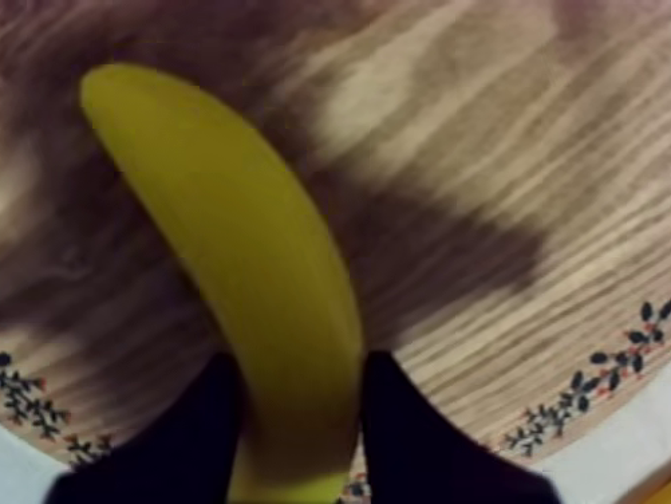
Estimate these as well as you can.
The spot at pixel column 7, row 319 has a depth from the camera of 12.5 cm.
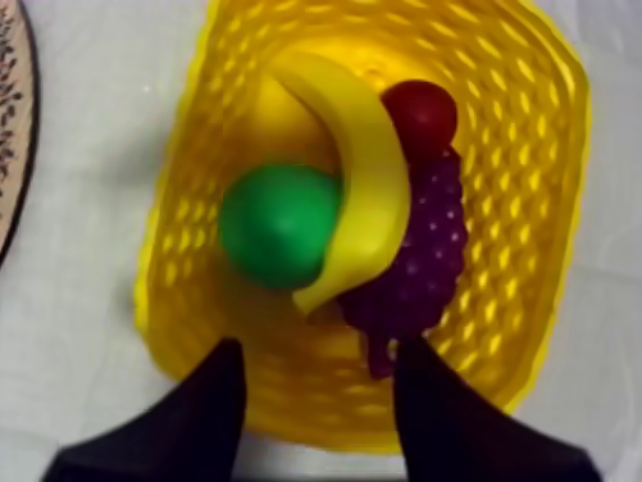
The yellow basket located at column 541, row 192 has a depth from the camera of 23.3 cm.
